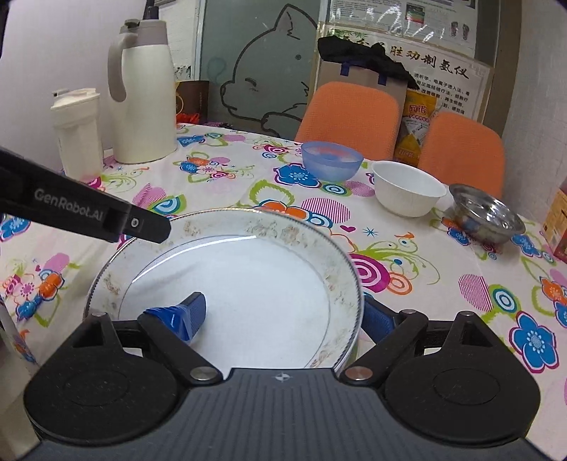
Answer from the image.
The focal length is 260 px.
<question>Let me know the depth of the plate at (248, 280). Round it. Tell me briefly.</question>
<answer>Depth: 17cm.</answer>
<question>checking depth order, point (267, 55) or point (235, 162) nearer the camera? Tell me briefly.</question>
<answer>Looks like point (235, 162).</answer>
<question>Which is nearest the camera out of point (307, 37) and point (219, 67)? Tell me briefly.</question>
<answer>Point (307, 37) is closest.</answer>
<question>Tell me: point (301, 94) or point (280, 218), which is nearer the camera? Tell me briefly.</question>
<answer>Point (280, 218) is closer.</answer>
<question>How far is point (280, 218) located from the plate at (248, 280)? Round it. Tell me briefly.</question>
<answer>They're about 5cm apart.</answer>
